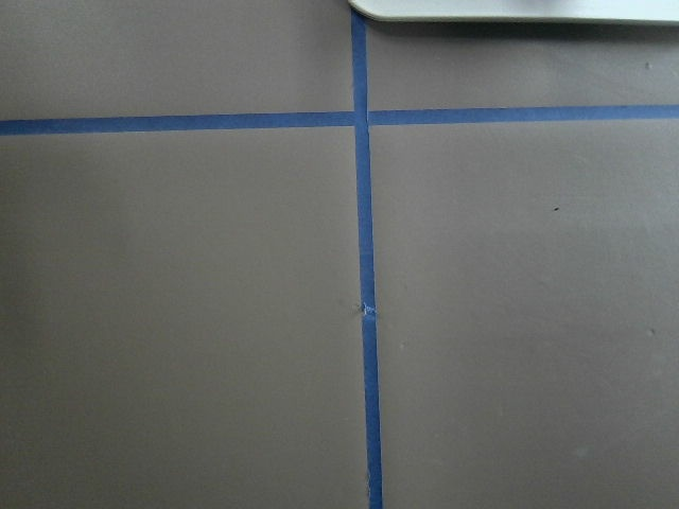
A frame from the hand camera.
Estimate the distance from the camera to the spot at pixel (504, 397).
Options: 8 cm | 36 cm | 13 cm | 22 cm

36 cm

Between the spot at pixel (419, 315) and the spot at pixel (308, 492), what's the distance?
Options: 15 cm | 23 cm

15 cm

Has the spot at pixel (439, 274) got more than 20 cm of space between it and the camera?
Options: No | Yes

Yes

